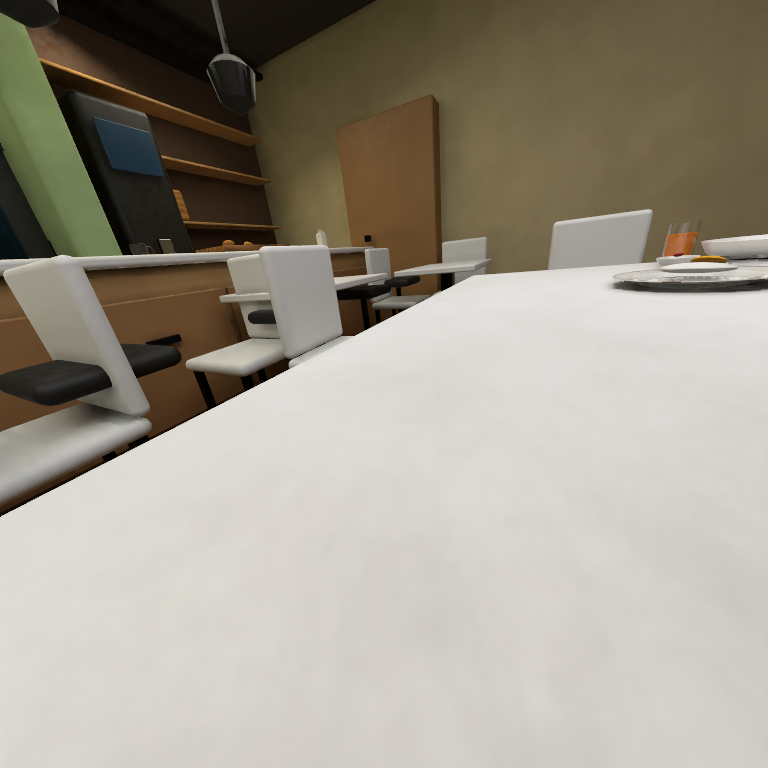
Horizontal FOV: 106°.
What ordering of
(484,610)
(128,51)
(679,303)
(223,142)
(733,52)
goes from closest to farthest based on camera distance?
(484,610), (679,303), (733,52), (128,51), (223,142)

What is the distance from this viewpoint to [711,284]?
20.23 inches

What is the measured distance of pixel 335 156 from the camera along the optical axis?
329.9 cm

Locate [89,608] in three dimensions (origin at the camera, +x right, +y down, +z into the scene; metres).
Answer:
(-0.113, 0.086, 0.111)

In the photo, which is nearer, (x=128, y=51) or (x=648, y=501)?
(x=648, y=501)

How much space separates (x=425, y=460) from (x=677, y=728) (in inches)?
4.59

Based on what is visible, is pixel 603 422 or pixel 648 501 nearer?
pixel 648 501

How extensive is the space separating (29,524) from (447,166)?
3616mm

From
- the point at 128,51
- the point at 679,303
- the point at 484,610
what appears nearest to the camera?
the point at 484,610

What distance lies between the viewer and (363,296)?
2097 mm

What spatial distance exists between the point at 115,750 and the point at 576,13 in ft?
12.553

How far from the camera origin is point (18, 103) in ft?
4.883

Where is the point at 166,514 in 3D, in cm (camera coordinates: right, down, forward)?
(-11.5, 6.9, 15.1)

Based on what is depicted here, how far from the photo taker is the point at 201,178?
3.003m

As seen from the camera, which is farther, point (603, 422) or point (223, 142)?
point (223, 142)

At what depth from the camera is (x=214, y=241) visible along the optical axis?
125.28 inches

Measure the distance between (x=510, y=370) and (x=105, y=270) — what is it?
184.0 centimetres

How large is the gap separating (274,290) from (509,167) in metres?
2.746

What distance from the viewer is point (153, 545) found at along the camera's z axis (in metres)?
0.134

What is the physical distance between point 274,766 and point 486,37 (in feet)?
12.715

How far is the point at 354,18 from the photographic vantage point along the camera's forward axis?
8.931 ft

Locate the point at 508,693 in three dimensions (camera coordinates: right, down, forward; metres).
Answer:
(0.034, 0.084, 0.078)

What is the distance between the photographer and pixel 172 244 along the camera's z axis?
2.473 m
